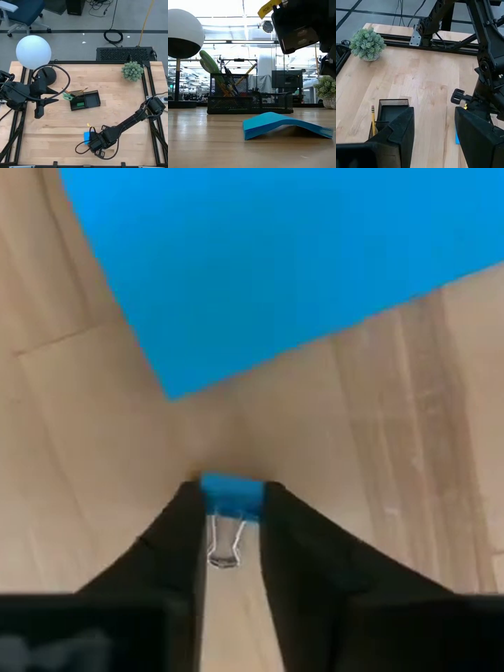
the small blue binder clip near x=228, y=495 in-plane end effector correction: 0.1 centimetres to the left; 0.5 centimetres up.
